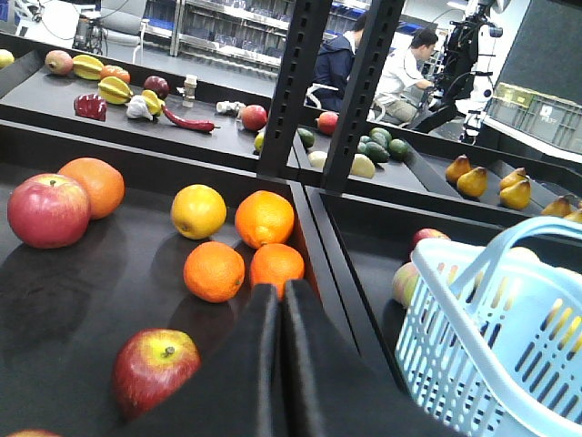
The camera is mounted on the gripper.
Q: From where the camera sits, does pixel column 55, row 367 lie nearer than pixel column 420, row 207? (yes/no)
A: Yes.
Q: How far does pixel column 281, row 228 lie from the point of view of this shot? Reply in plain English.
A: Depth: 685 mm.
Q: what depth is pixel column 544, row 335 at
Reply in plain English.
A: Estimated at 530 mm.
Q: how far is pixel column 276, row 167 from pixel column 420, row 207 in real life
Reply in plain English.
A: Roughly 344 mm in a straight line.
